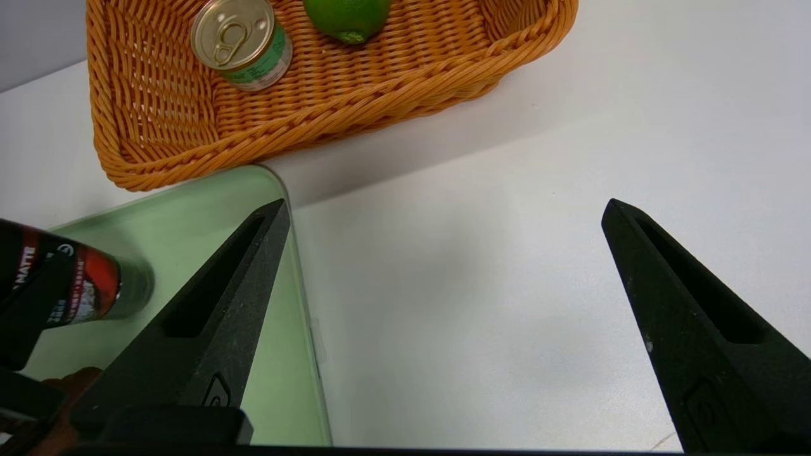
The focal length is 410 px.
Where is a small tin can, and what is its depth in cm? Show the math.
Position in the image: (241, 42)
Endpoints: (192, 45), (291, 45)
Apparent span = 291 − 192 = 99 px
Physical span ≈ 7.1 cm
Distance from the camera = focal length × physical span ÷ apparent span = 410 × 7.1 ÷ 99 = 29.4 cm
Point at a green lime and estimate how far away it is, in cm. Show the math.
Position in the image: (350, 19)
Endpoints: (312, 21), (384, 21)
Apparent span = 384 − 312 = 72 px
Physical span ≈ 5.1 cm
Distance from the camera = focal length × physical span ÷ apparent span = 410 × 5.1 ÷ 72 = 29.0 cm
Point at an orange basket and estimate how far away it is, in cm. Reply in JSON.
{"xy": [184, 127], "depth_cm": 30.8}
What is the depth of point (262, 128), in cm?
23.3
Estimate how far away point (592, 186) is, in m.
0.278
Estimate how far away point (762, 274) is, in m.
0.246
